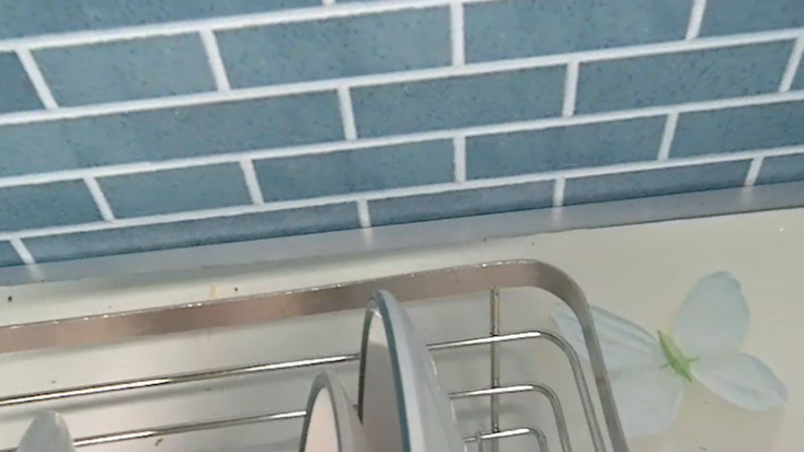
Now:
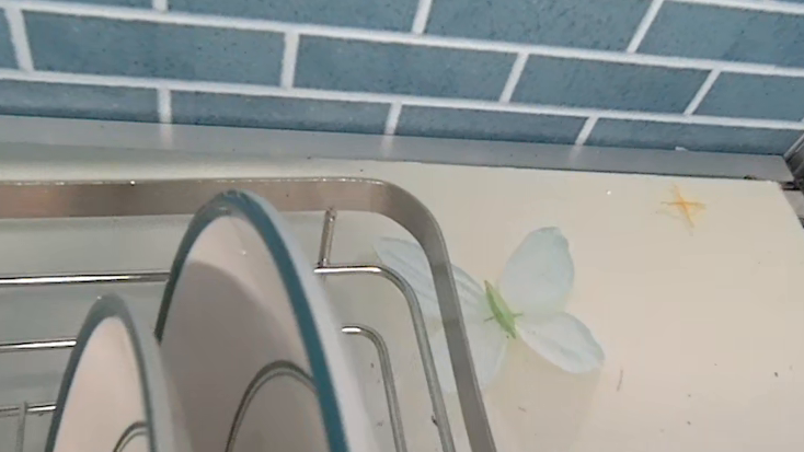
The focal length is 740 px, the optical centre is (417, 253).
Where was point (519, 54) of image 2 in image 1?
[669, 114]
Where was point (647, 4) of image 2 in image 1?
[791, 45]
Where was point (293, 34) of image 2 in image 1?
[460, 137]
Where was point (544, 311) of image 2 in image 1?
[721, 353]
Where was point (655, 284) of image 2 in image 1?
out of view
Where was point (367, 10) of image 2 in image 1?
[520, 105]
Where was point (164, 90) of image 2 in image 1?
[362, 201]
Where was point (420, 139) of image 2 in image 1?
[587, 206]
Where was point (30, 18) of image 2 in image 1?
[257, 164]
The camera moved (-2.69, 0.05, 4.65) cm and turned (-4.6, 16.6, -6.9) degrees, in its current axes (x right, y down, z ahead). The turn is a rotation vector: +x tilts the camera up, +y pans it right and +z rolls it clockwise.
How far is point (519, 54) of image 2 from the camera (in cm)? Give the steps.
Same point in image 1: (669, 114)
Lens distortion: small, but non-square pixels can throw off triangulation
Estimated depth ≈ 40.6 cm
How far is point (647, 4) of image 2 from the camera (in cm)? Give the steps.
Same point in image 1: (791, 45)
Lens distortion: small, but non-square pixels can throw off triangulation
Estimated depth ≈ 39.4 cm
